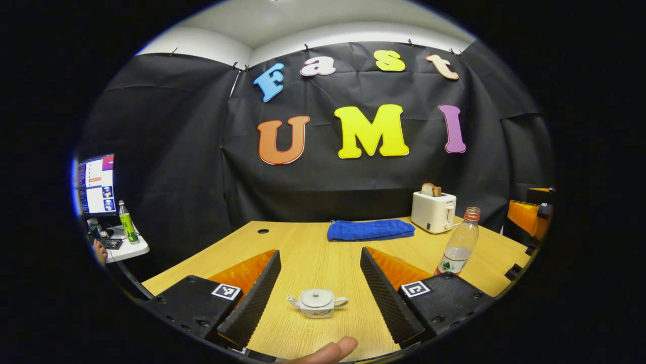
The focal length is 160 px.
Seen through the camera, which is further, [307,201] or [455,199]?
[307,201]

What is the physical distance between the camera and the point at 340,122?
2.405 ft

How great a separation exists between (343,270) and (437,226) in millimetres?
383

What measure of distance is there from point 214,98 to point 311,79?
0.659 metres

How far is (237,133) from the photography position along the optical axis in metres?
0.846

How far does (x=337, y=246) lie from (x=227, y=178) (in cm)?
75.7

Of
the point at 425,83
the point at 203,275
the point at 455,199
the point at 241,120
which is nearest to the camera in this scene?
the point at 203,275

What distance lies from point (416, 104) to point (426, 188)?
492mm

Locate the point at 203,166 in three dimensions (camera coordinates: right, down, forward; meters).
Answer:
(-0.662, -0.118, 0.733)

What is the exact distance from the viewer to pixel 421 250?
391 millimetres

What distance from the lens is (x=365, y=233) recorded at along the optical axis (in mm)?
536

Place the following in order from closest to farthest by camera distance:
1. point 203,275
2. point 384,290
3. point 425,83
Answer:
point 384,290
point 203,275
point 425,83

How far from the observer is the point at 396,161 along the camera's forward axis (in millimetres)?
675

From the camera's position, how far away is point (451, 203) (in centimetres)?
43.2

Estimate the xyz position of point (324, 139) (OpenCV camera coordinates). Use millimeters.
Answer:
(17, -248, 754)

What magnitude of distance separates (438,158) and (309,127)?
67.1cm

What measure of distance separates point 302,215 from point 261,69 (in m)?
1.199

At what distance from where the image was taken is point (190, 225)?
623 millimetres

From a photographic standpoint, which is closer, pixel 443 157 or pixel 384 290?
pixel 384 290

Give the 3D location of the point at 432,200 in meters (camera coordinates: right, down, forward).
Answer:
(0.402, 0.067, 0.480)

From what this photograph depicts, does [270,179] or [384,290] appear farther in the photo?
[270,179]

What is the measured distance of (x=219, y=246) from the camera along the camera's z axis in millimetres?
461

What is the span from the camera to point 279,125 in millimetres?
814
